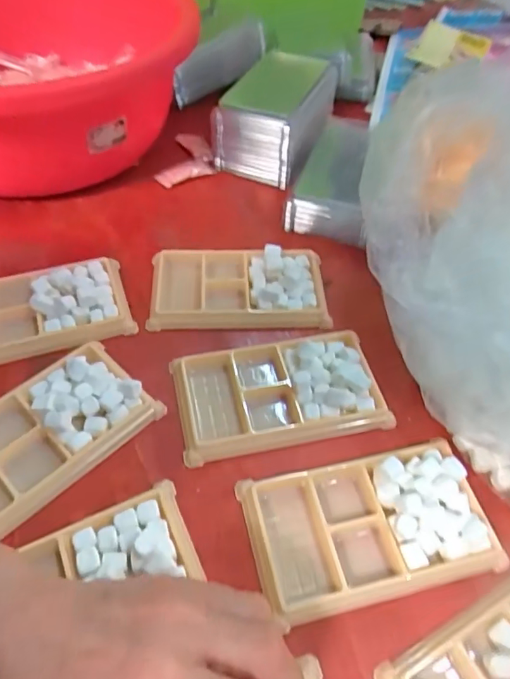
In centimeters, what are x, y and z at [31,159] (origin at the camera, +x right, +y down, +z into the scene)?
(-17.5, -14.1, 38.9)

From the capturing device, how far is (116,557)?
26.2 cm

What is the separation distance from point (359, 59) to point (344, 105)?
3.10 inches

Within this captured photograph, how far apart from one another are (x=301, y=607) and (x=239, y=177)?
36.7 cm

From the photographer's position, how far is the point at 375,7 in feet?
2.12

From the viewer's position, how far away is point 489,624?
0.814 feet

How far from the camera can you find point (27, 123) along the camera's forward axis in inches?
13.60

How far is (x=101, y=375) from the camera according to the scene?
326 millimetres

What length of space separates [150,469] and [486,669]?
0.20m

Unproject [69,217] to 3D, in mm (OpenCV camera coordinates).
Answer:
(-164, -108, 437)

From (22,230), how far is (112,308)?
0.13 metres

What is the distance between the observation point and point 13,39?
0.53 metres

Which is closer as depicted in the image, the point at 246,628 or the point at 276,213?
the point at 246,628

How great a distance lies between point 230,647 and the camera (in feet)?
0.63

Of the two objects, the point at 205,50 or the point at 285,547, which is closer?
the point at 285,547

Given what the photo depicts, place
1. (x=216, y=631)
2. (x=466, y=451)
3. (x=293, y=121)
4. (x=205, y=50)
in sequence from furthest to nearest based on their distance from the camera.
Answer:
(x=205, y=50) → (x=293, y=121) → (x=466, y=451) → (x=216, y=631)

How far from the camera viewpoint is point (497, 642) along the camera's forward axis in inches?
9.71

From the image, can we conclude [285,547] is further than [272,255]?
No

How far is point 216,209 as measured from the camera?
17.93 inches

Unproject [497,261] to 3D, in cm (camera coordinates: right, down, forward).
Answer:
(18.6, -6.0, 38.0)

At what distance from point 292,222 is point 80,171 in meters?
0.18

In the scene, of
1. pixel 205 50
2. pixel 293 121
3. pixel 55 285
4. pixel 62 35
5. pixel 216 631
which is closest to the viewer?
pixel 216 631

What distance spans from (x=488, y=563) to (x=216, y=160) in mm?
386
